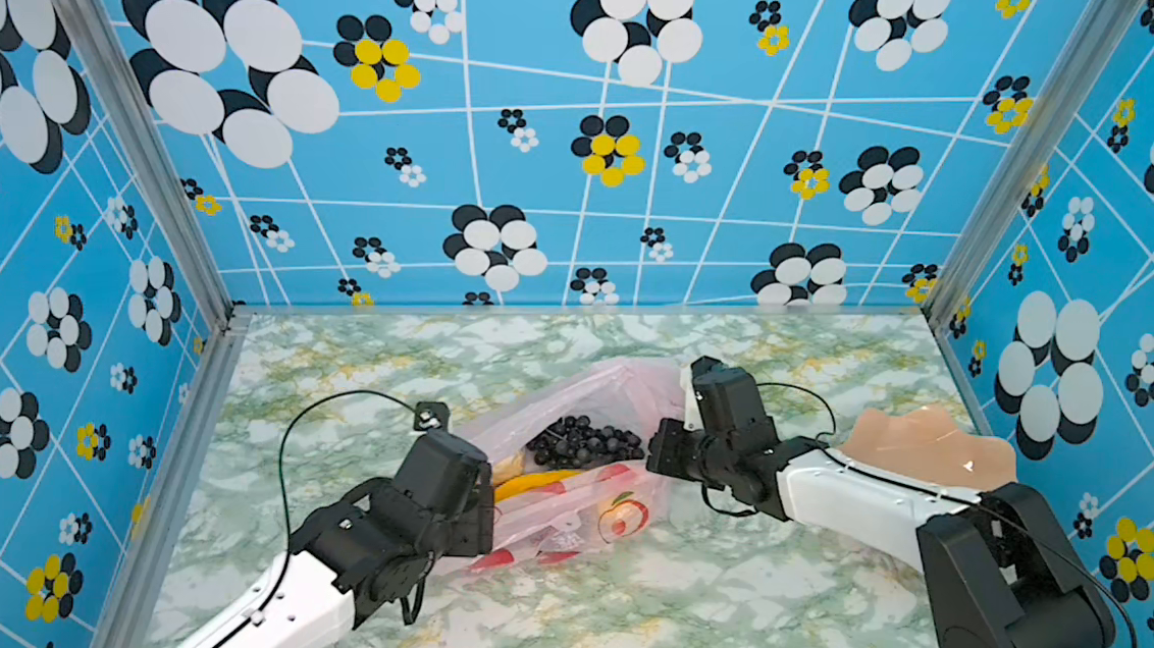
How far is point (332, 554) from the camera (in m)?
0.539
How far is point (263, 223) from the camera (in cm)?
113.7
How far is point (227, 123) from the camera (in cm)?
100.6
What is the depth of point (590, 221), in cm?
114.4
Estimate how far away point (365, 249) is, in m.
1.180
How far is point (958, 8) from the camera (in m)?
0.897
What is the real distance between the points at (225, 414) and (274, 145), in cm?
39.0
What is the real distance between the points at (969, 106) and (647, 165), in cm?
42.3
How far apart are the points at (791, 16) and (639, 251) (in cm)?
39.1
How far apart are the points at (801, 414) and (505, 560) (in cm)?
50.0
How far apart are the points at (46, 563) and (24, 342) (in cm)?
24.8
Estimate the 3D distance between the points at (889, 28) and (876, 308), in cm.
46.6
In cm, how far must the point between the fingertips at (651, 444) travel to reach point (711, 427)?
19.2
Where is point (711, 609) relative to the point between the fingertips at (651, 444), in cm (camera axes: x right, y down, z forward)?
6.2, 19.5, -6.1
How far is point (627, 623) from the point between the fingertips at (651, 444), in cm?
22.4
